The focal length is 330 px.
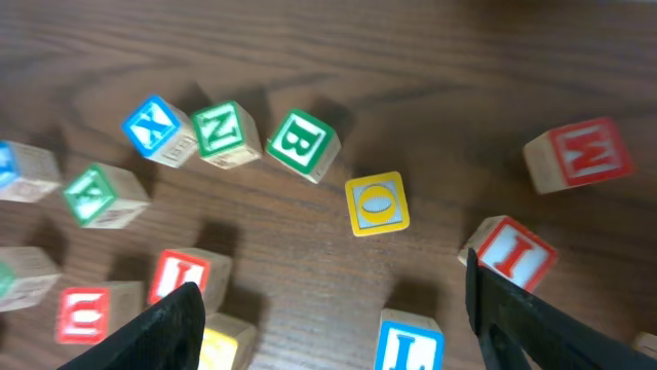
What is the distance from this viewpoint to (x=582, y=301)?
0.580 ft

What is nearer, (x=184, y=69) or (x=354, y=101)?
(x=354, y=101)

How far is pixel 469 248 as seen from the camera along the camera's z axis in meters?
0.170

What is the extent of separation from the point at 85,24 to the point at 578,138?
1.141 ft

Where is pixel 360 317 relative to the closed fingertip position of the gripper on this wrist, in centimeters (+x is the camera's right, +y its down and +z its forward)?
(2.1, 4.3, 9.9)

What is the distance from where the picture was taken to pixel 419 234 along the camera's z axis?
0.196 metres

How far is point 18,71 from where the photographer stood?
0.266m

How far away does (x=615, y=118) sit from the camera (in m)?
0.189

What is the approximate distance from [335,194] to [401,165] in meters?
0.045

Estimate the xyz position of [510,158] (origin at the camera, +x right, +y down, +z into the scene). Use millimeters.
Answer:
(109, -15, 195)

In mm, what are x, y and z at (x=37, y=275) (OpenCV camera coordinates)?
(-188, 60, 215)

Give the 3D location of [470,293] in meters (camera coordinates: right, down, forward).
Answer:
(0.041, 0.031, 0.093)

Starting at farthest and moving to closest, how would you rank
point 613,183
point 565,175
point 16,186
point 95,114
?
point 95,114 > point 16,186 > point 613,183 > point 565,175

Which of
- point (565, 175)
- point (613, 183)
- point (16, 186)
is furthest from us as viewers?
point (16, 186)

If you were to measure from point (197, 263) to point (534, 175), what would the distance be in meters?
0.195

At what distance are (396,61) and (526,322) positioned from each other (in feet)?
0.602

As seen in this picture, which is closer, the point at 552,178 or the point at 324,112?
the point at 552,178

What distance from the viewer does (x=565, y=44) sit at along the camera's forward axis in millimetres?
200

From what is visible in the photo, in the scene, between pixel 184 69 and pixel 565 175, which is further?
pixel 184 69

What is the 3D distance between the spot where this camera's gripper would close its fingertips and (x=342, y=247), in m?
0.108

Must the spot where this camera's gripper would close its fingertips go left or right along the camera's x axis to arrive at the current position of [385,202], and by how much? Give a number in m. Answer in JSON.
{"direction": "right", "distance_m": 0.031}

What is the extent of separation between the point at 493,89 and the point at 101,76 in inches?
11.02

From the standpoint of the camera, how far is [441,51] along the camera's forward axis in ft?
0.696

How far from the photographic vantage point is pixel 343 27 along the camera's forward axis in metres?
0.226

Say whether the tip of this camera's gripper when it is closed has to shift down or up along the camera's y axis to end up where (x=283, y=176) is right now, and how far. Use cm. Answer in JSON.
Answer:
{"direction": "up", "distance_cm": 4.0}

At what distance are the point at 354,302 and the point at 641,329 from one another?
14.8 centimetres

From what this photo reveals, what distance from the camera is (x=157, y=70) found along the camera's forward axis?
24.5 cm
